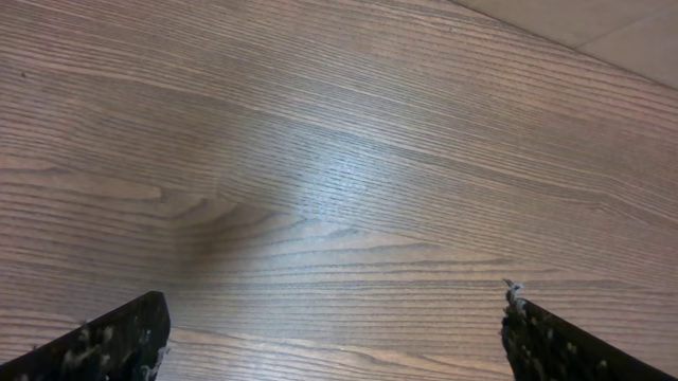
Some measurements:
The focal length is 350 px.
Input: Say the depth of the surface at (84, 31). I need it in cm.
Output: 28.9
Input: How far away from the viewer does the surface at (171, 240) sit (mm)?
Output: 312
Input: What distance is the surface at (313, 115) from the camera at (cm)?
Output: 33.8
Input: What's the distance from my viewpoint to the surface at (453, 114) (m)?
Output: 0.374
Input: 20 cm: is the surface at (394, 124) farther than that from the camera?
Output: Yes.
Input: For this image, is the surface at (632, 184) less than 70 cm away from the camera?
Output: Yes.
